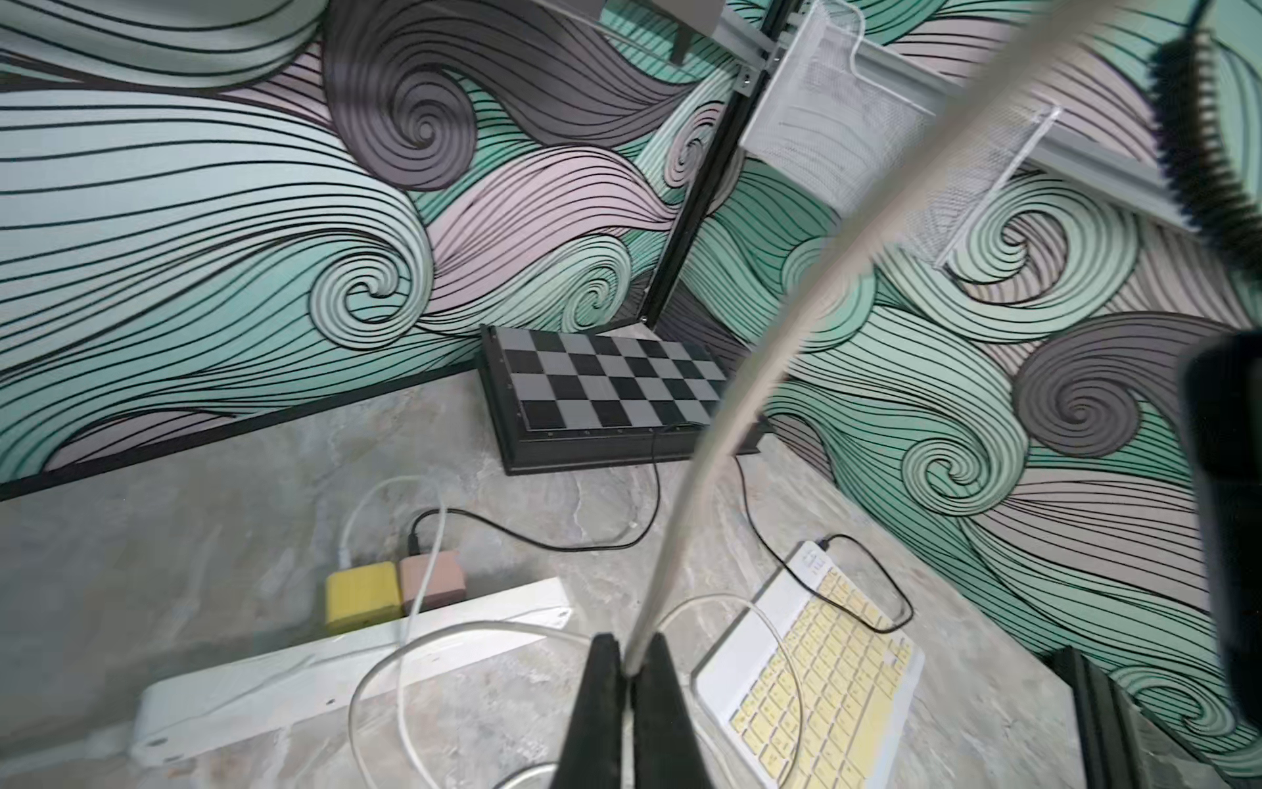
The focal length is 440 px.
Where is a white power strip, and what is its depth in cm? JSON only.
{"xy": [230, 702], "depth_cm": 21.8}
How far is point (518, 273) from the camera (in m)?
0.54
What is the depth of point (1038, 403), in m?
0.52
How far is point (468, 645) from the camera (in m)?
0.29
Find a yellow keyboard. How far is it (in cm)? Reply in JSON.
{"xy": [856, 669], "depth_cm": 41.6}
